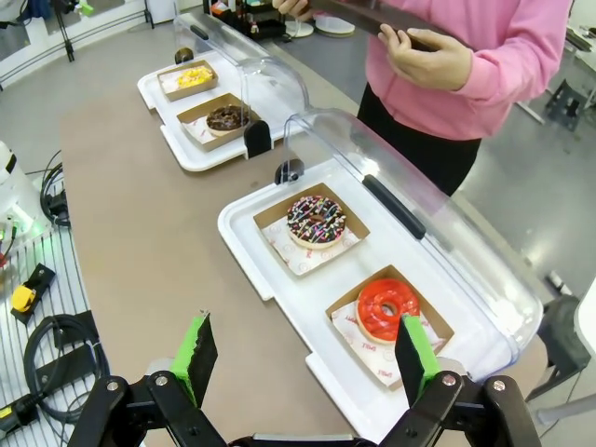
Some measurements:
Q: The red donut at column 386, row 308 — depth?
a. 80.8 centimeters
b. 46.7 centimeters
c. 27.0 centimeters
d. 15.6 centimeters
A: b.
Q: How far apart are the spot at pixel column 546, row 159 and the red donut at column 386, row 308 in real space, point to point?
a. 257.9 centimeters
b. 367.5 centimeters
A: a.
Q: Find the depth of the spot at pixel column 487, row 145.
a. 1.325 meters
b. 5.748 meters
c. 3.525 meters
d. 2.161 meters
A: d.
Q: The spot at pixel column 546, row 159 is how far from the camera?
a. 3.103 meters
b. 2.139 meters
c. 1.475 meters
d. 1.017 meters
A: b.
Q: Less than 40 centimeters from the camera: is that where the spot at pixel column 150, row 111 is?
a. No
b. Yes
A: a.
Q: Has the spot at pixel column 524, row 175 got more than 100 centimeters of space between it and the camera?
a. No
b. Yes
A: b.
